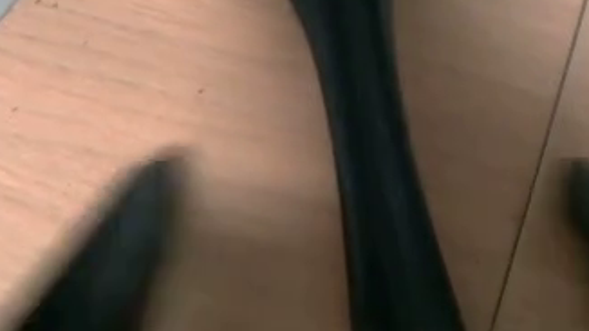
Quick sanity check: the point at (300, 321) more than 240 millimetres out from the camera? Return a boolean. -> False
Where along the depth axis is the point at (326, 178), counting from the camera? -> ~135 millimetres.
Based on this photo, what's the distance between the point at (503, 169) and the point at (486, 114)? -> ~14 millimetres.
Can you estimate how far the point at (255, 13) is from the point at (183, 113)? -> ~31 millimetres.
